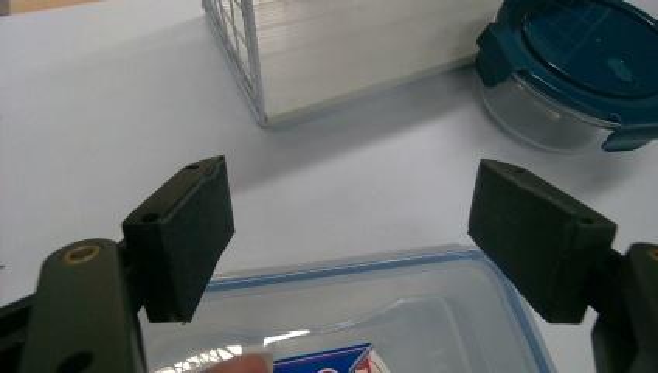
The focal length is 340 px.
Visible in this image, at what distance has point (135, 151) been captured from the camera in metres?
0.248

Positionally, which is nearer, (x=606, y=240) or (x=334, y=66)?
(x=606, y=240)

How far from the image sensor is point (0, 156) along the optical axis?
23.7 cm

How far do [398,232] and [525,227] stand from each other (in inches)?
5.96

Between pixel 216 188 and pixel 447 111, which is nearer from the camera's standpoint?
pixel 216 188

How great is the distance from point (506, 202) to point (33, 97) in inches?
13.31

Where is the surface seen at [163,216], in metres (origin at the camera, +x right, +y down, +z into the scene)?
(-0.036, 0.006, 0.072)

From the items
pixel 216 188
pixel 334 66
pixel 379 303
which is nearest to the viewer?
pixel 216 188

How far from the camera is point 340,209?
0.241m

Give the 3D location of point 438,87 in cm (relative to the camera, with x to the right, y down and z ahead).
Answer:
(10.1, -9.1, 30.9)

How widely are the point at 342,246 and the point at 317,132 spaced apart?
96 mm

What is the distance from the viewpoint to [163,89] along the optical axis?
27.9 cm

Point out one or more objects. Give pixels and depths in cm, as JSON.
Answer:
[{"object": "box lid", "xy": [388, 303], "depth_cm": 21.1}]

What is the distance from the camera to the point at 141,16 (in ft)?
1.046

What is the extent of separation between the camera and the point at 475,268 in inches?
8.97

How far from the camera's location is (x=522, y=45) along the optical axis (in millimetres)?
241

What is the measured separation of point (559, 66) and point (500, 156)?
7.7cm

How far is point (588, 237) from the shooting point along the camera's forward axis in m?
0.072
